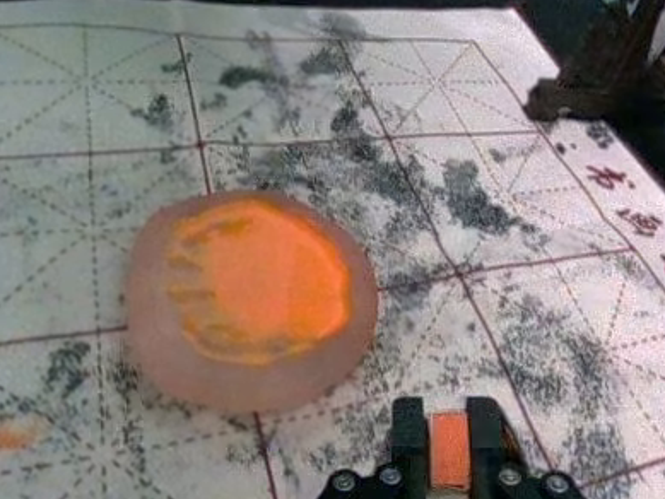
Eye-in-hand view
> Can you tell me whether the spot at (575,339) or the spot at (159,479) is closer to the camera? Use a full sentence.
From the camera's viewpoint, the closer of the spot at (575,339) and the spot at (159,479) is the spot at (159,479).
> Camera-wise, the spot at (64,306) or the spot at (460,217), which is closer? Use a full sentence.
Depth-wise, of the spot at (64,306) and the spot at (460,217), the nearer is the spot at (64,306).
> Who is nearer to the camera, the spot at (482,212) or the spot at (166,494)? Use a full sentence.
Looking at the spot at (482,212) and the spot at (166,494), the camera sits closer to the spot at (166,494).
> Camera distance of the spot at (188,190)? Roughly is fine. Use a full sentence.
Judging by eye, the spot at (188,190) is 314 millimetres from the camera.
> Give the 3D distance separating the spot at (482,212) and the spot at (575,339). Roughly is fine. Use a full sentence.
The actual distance between the spot at (482,212) and the spot at (575,339) is close to 81 millimetres.
